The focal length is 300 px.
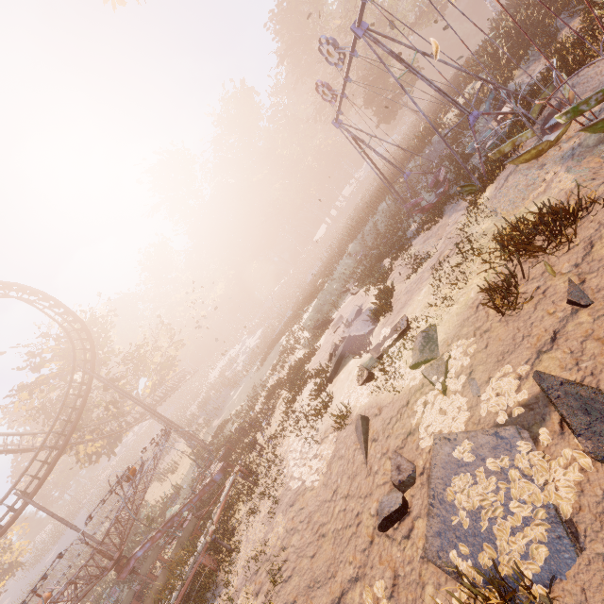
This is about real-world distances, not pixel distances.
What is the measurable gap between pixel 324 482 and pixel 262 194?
2375 inches

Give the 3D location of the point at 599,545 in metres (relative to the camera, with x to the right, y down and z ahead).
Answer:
(2.50, 2.04, 2.54)

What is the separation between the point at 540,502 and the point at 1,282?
31599 mm

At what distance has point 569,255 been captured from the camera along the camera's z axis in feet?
15.8

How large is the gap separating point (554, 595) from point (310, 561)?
170 inches

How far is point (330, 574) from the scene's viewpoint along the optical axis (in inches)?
202

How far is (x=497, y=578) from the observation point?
2.99 meters

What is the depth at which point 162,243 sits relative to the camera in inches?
2490

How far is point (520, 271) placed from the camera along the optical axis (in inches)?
221

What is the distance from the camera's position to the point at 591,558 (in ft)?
8.32

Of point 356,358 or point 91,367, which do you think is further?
point 91,367

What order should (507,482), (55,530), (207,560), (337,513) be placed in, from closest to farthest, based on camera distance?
(507,482), (337,513), (207,560), (55,530)

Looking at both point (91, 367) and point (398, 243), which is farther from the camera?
point (91, 367)

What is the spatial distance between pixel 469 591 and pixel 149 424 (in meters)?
90.2

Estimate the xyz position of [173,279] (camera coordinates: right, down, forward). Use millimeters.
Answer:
(-27380, -4714, 64188)

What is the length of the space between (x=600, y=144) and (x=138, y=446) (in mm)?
77599

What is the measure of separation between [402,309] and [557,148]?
18.4 ft

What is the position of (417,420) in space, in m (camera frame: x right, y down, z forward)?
(2.14, 2.19, 5.59)

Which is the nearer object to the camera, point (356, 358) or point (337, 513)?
point (337, 513)

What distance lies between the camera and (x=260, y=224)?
61844 millimetres

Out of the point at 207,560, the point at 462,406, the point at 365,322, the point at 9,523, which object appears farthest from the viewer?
the point at 9,523

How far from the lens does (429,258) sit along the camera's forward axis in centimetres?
1024

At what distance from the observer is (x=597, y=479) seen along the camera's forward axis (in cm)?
281
